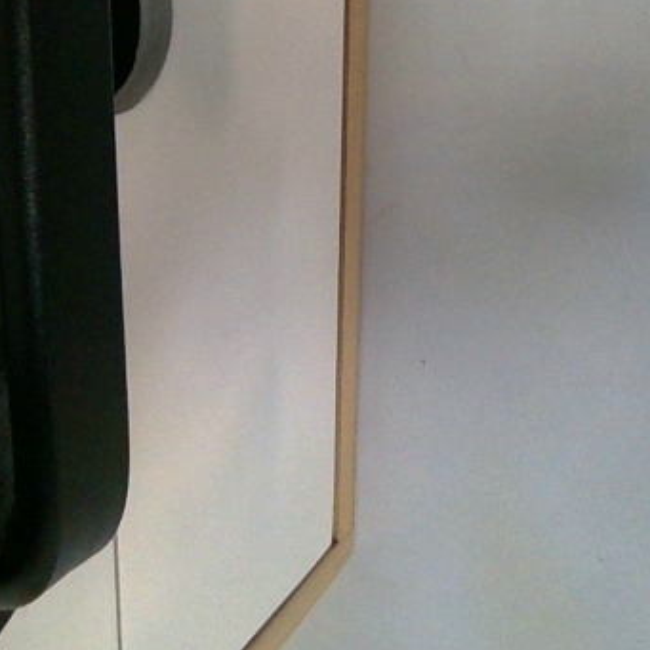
would 8.4 cm of forward travel leave the gripper short of the notch seen at [142, 8]
No.
What translation, sideways and vertical only, points the jaws at the notch seen at [142, 8]? (in centimetres)
Left by 3.7 cm, then up by 2.9 cm.
